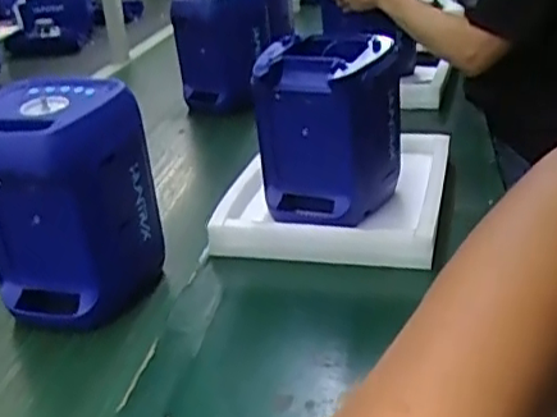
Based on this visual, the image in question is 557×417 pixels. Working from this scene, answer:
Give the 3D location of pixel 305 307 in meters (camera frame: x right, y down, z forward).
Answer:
(0.033, 0.121, 0.872)

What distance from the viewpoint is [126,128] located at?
82.0cm

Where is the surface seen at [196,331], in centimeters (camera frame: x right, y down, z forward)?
(-8.9, 13.5, 78.5)

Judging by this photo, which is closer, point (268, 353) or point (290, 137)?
point (268, 353)

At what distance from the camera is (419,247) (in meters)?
0.868

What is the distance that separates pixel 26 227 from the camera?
805 mm

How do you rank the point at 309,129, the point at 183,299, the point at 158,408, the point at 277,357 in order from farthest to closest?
the point at 309,129 → the point at 183,299 → the point at 277,357 → the point at 158,408

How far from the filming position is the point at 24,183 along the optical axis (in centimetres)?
77.7

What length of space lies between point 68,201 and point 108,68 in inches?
56.87

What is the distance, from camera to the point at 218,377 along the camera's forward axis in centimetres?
71.6

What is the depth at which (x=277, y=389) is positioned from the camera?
2.277 feet

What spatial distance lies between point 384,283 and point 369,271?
2.4 cm

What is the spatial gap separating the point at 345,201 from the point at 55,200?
0.366 m

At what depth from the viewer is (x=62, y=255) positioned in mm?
812

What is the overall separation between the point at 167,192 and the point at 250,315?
0.394m

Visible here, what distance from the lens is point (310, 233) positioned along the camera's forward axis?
2.972 ft

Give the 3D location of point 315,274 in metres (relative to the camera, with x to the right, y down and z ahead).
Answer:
(0.047, 0.083, 0.897)

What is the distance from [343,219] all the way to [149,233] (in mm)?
273

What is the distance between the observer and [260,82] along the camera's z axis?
91.8 centimetres

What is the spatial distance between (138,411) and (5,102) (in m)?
0.391

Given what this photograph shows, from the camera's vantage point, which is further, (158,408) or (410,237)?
(410,237)

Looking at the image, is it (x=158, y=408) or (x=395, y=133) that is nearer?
(x=158, y=408)

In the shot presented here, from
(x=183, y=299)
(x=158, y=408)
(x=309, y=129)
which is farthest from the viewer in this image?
(x=309, y=129)
